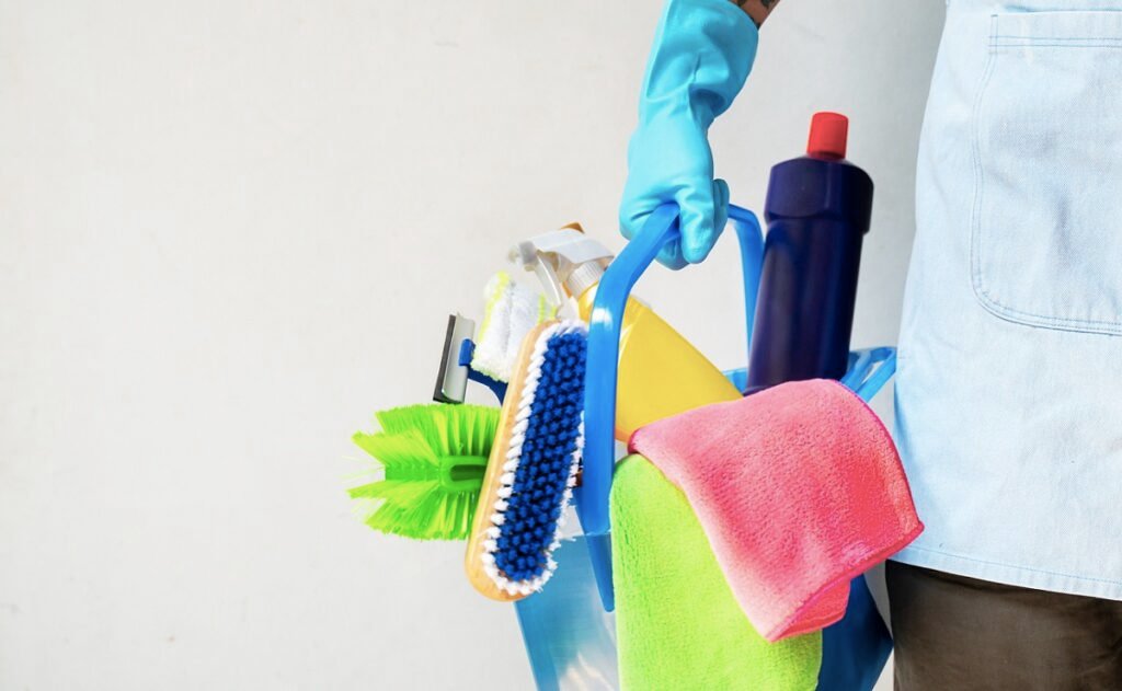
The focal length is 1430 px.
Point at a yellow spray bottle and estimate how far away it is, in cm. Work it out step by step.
Position in the image: (641, 336)
Endpoints: (540, 235), (693, 409)
Apparent size = sqrt((693 - 540)^2 + (409 - 235)^2) = 232 px
Physical size: about 18.4 cm
Depth = focal length * physical size / apparent size = 1430 * 18.4 / 232 = 113.4 cm
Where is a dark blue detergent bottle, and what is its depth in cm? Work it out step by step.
Position in the image: (811, 261)
Endpoints: (791, 379), (834, 114)
Apparent size = sqrt((834 - 791)^2 + (379 - 114)^2) = 268 px
Physical size: about 22.6 cm
Depth = focal length * physical size / apparent size = 1430 * 22.6 / 268 = 120.6 cm
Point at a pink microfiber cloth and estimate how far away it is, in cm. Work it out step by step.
Position in the image: (788, 496)
Endpoints: (702, 409), (861, 572)
Apparent size = sqrt((861 - 702)^2 + (572 - 409)^2) = 228 px
Physical size: about 15.6 cm
Depth = focal length * physical size / apparent size = 1430 * 15.6 / 228 = 97.8 cm
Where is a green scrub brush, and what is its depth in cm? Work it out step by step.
Position in the image: (427, 469)
Endpoints: (390, 533), (465, 405)
Apparent size = sqrt((465 - 390)^2 + (533 - 405)^2) = 148 px
Physical size: about 10.2 cm
Depth = focal length * physical size / apparent size = 1430 * 10.2 / 148 = 98.6 cm
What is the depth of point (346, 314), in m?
1.549
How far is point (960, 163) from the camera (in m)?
1.056
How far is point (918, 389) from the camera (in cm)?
108.3
